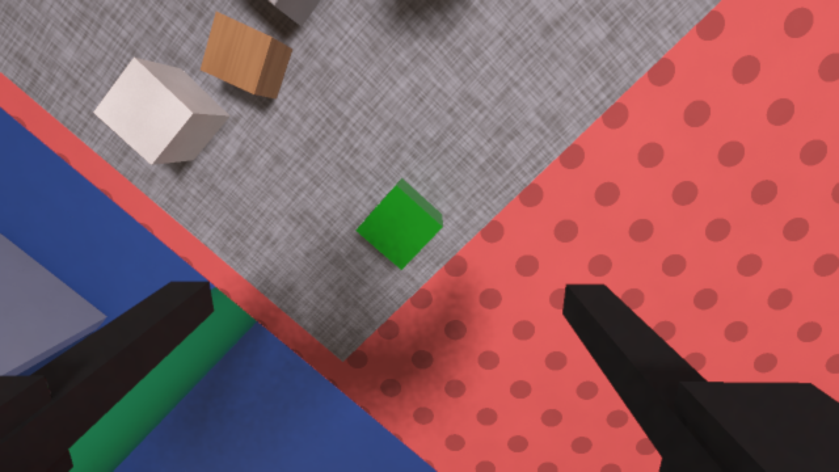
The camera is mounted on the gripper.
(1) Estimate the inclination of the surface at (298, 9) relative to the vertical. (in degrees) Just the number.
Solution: 0
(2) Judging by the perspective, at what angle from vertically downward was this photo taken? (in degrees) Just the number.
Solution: 15
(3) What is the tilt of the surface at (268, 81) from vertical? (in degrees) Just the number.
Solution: 0
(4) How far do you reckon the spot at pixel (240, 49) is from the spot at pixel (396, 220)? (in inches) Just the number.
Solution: 5
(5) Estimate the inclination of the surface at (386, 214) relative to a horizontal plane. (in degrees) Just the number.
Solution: 0
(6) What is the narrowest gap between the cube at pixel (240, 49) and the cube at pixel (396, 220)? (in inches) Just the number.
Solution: 4
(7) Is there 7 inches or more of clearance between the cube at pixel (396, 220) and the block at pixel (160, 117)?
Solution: no
